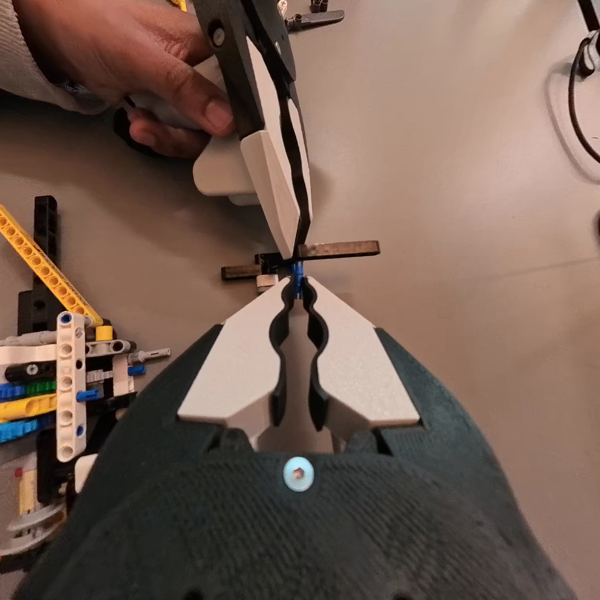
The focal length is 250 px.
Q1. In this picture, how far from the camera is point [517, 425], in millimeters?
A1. I'd say 183 mm.

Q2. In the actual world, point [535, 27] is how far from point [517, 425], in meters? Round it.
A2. Around 0.40 m, point to point.

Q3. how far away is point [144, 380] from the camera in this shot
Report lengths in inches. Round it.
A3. Looks like 6 in.

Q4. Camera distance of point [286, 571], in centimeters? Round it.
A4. I'd estimate 4 cm.

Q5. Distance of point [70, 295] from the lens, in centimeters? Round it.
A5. Maybe 15 cm.

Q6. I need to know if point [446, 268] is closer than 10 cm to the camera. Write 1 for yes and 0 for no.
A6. 0

